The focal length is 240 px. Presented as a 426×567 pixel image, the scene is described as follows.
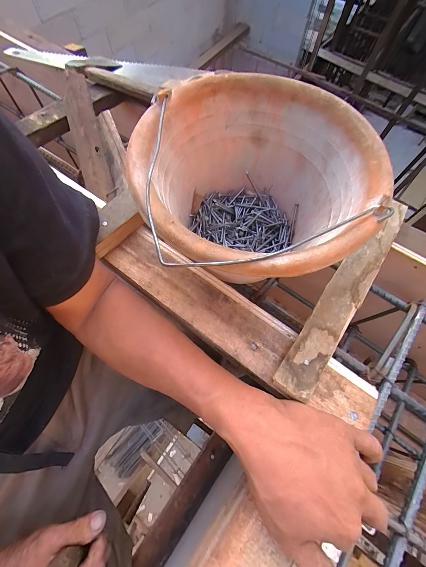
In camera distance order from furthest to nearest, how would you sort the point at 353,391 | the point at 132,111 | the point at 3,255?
1. the point at 132,111
2. the point at 353,391
3. the point at 3,255

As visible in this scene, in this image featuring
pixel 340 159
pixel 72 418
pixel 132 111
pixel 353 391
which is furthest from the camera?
pixel 132 111

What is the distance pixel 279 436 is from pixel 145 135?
309 mm

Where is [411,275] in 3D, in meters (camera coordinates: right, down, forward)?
(0.302, -0.012, 0.368)

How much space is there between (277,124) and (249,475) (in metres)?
0.389

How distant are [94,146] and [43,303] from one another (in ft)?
0.898

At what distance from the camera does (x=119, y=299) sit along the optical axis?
276 mm

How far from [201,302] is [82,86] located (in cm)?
38.5

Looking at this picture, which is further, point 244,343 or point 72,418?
point 72,418

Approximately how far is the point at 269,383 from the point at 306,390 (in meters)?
0.037

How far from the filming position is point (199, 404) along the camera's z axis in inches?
8.68

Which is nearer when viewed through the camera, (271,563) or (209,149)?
(271,563)

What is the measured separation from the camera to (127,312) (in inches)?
10.62

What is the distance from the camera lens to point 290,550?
0.184 meters

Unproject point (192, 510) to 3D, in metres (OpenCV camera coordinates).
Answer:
(-0.043, 0.474, 0.506)

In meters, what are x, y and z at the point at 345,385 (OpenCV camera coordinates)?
(0.141, 0.108, 0.258)

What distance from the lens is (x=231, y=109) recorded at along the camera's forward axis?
0.306m

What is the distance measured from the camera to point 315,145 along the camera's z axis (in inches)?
12.11

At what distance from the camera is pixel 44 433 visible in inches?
13.57

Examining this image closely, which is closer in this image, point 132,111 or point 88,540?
point 88,540

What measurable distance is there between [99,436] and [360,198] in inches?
19.82

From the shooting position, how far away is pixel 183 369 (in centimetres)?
23.6

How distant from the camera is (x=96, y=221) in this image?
273mm
